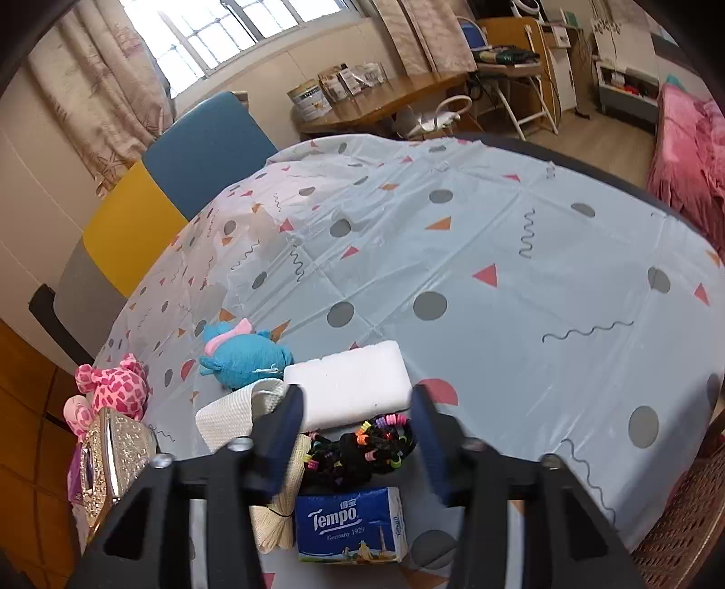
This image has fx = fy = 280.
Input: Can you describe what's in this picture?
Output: A gripper is over a table with a patterned cloth, where soft toys, a white block, a bundle of colourful hair ties and a tissue pack are gathered, with a window and furniture in the room behind.
Input: Let me know the depth of the blue Tempo tissue pack at <349, 526>.
Output: 5.6 inches, roughly.
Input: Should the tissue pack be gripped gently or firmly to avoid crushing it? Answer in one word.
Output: Gently
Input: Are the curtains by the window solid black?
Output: No, the curtains are a pale beige-pink with a pattern on them.
Input: Distance of the blue plush at <245, 356> relative to the blue Tempo tissue pack at <349, 526>?
Output: Estimated: 6.6 inches.
Input: Tell me the distance from the viewpoint to the white foam block at <351, 385>.
Output: Somewhere near 8.0 inches.
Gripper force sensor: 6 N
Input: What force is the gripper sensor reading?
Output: The gripper force sensor reads 6 N.
